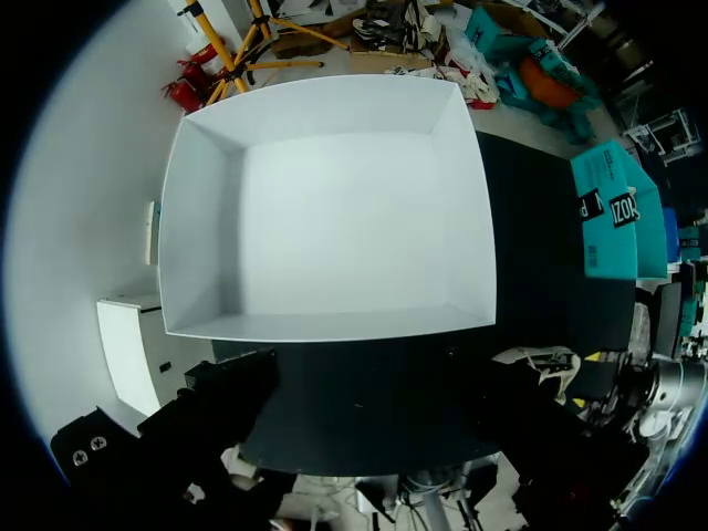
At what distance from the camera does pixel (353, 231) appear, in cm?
34.3cm.

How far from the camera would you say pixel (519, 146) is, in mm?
348mm.

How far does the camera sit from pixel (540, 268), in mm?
348mm.

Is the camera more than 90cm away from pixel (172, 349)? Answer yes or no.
Yes.

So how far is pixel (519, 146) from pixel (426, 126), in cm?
22.3cm.

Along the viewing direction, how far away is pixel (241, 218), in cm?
34.2cm.

